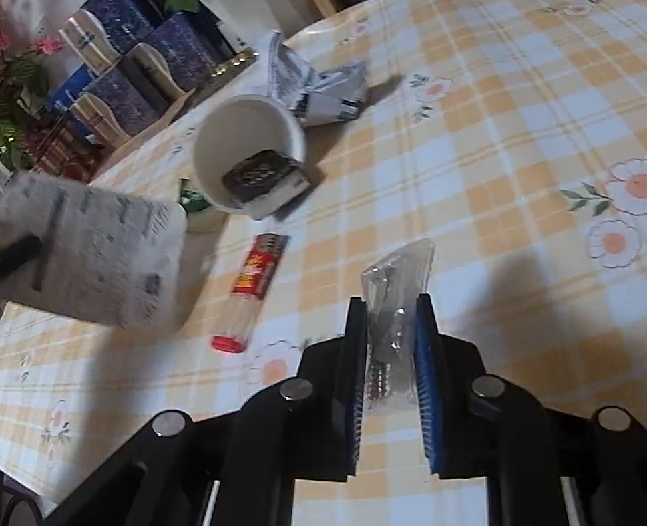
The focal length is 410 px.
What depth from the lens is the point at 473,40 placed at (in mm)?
305

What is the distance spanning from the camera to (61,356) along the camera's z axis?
374 millimetres

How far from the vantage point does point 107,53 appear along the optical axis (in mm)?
744

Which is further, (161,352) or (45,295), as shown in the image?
(161,352)

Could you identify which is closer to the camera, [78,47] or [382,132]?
[382,132]

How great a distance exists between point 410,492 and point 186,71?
88.4cm

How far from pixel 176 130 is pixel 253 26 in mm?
195

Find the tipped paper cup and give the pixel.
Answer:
(244, 150)

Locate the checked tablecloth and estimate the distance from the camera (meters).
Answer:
(589, 100), 0.202 meters

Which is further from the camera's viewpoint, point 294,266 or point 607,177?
point 294,266

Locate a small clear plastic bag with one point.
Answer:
(398,287)

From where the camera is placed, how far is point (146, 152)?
23.74 inches

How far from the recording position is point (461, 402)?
0.249 ft

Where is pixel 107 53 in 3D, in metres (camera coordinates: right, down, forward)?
(-0.507, -0.438, 0.745)

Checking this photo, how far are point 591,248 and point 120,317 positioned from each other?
0.293 meters

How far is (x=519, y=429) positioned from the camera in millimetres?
63

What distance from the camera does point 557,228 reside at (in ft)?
0.566

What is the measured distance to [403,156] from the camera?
264mm

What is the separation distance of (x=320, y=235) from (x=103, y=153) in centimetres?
95.9

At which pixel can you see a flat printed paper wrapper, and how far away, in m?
(87,250), 0.258 m

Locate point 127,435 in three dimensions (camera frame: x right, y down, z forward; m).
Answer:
(-0.142, 0.124, 0.251)
